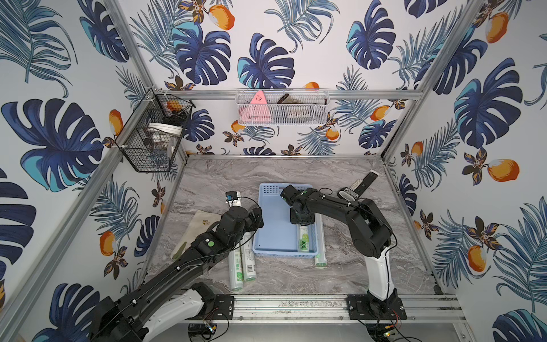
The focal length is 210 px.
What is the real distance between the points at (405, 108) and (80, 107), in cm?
126.8
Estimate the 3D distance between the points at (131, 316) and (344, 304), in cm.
67.2
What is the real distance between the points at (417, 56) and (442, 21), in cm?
11.9
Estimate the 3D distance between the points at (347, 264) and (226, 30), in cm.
101.0
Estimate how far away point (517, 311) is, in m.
0.577
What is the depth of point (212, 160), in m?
1.219
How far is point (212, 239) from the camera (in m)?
0.564
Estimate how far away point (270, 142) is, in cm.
121.2
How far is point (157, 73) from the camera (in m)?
0.897
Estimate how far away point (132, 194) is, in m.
0.831
